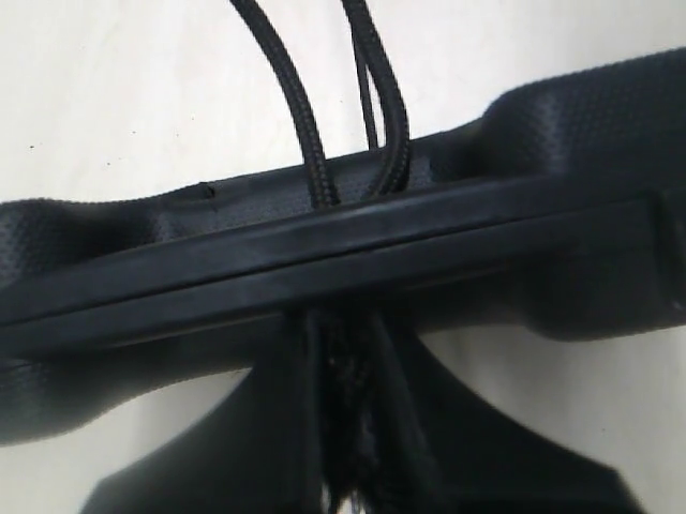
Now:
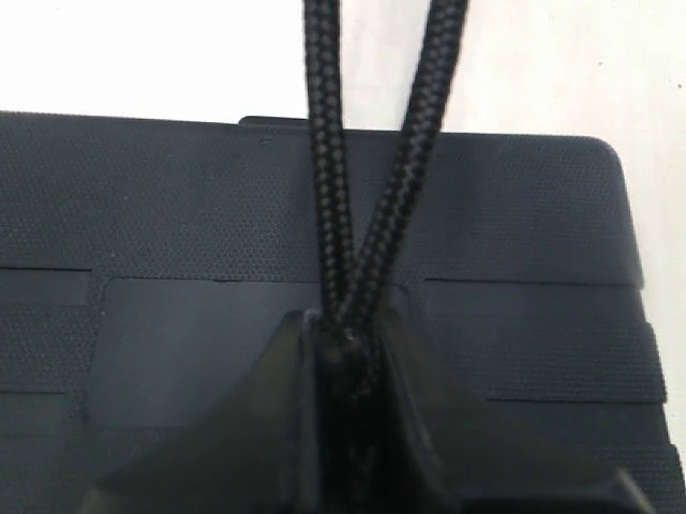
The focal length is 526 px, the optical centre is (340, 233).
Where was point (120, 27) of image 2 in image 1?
[222, 139]
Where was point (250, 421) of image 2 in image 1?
on the gripper
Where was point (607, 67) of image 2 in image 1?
hidden
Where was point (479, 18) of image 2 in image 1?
[494, 62]
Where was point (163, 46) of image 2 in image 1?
[253, 147]
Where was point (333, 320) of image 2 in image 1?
on the gripper
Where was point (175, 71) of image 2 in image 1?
[264, 164]
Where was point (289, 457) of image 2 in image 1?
on the gripper
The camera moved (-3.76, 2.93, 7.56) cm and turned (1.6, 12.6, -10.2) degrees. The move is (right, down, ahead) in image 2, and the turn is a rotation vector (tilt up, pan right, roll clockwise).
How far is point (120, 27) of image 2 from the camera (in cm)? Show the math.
Match in image 1: (222, 139)
Lens distortion: small
Without the rotation = (222, 139) rotated by (-1.6, -12.6, 10.2) degrees = (113, 116)
Parallax in y = 116 - 27 = 89 px
Pixels from centre = 116 - 233 = -117 px
Depth = (focal length * move down - pixels from centre * move ahead) / parallax = (526 * 2.93 - (-117) * 7.56) / 89 = (1541.18 - (-884.52)) / 89 = 2425.7 / 89 = 27.3 cm
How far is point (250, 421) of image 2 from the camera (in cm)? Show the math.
Match in image 1: it moves with the camera, so can't triangulate
Depth: about 7.2 cm
